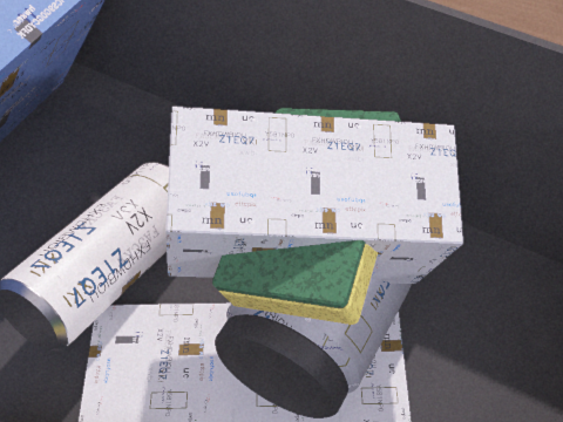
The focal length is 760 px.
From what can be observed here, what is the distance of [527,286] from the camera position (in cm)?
50.3

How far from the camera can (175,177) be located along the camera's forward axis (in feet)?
1.108

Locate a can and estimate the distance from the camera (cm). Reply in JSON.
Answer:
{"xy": [88, 261], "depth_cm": 44.2}

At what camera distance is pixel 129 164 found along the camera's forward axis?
0.572 meters

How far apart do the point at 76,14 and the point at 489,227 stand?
12.13 inches

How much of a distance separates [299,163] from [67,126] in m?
0.307

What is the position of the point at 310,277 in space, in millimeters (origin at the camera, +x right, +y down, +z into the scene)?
(13, 30, 339)

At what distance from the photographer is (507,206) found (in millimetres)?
501

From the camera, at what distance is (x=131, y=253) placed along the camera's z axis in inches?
18.19

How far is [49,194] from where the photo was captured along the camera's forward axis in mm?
556

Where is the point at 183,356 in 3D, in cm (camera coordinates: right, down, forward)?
(-5.9, 8.9, 46.1)

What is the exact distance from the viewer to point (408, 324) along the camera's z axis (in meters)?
0.487

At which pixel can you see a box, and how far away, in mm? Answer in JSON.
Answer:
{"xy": [310, 189], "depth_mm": 344}

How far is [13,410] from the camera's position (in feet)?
1.496
